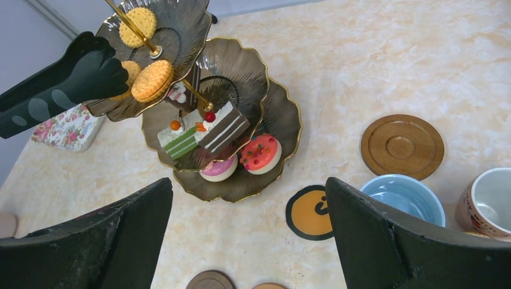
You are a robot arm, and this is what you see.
Is the light blue mug beyond where the jaws end up after a 4cm advance along their pointing direction? Answer yes or no. Yes.
How far should the end effector advance along its axis to be level with the brown coaster at column 401, row 147, in cm? No need to be exact. 17cm.
Say whether the arm needs to shift left or right to align with the brown coaster at column 401, row 147. Right.
How should I move, left or right, to get my gripper in line with the light blue mug? Right.
